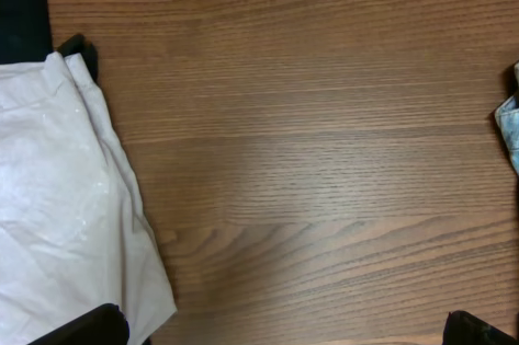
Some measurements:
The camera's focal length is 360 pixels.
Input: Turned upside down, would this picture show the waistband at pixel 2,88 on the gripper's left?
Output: no
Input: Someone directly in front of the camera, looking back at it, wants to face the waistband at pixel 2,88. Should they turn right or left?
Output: right
